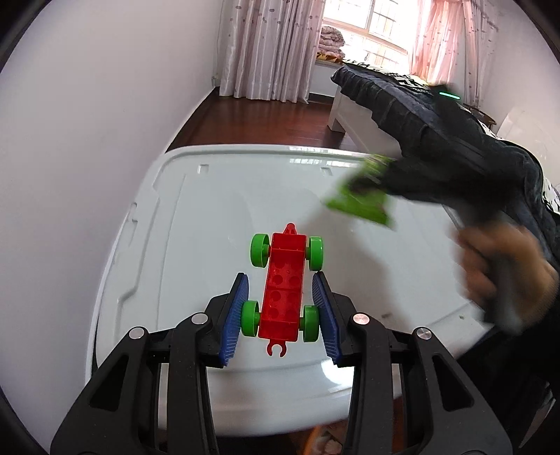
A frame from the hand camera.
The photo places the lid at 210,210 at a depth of 288 mm.
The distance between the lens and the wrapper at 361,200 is 219 mm.
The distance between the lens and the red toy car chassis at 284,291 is 112 mm.
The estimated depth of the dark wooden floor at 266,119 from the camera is 1405 mm.
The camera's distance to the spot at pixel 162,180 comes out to 316 mm.
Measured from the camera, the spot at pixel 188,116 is 1082 mm away.
